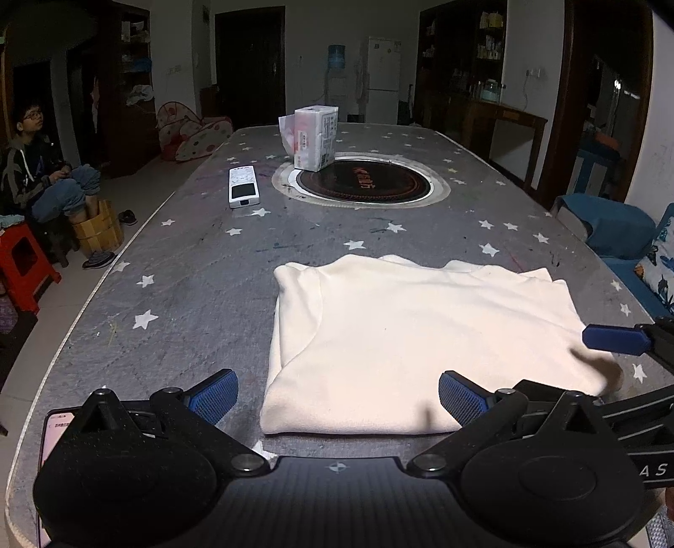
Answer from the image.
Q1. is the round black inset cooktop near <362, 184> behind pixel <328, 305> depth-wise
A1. Yes.

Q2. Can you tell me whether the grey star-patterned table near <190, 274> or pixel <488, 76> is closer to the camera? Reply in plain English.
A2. In this photo, of the grey star-patterned table near <190, 274> and pixel <488, 76>, the one closer to the camera is the grey star-patterned table near <190, 274>.

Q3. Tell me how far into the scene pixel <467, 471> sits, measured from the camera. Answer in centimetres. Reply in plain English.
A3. Pixel <467, 471> lies at roughly 5.2 cm from the camera.

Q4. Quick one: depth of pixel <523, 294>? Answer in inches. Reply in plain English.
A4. Pixel <523, 294> has a depth from the camera of 10.1 in.

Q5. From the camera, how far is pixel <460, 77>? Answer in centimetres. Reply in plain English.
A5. In camera coordinates, pixel <460, 77> has a depth of 302.9 cm.

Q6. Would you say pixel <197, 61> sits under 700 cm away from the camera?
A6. Yes.

